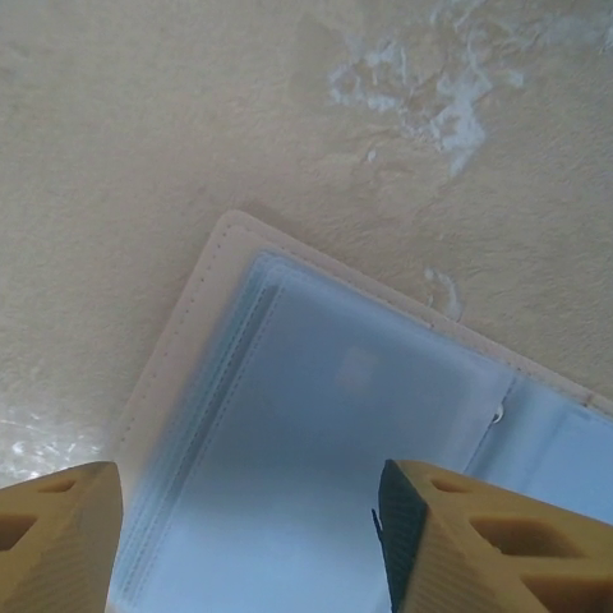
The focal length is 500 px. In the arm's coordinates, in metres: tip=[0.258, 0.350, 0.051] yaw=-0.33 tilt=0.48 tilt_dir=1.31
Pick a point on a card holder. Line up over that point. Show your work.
Card holder: pixel (356, 385)
Spot straight below the gripper: (259, 439)
Error right in the image: about 0.024 m
Error up in the image: about 0.014 m
Image right, in the arm's axes = (cos(yaw), sin(yaw)) = (cos(-0.33), sin(-0.33)) = (0.946, -0.324)
Image up, in the arm's axes = (-sin(yaw), cos(yaw)) = (0.324, 0.946)
Move = error right * image right + error up * image up = 0.024 * (0.946, -0.324) + 0.014 * (0.324, 0.946) = (0.027, 0.005) m
Target = tip + move = (0.258, 0.350) + (0.027, 0.005) = (0.285, 0.355) m
Distance to move = sqrt(0.027^2 + 0.005^2) = 0.027 m
Lined up already (within 0.02 m)? 0.027 >= 0.02, so no
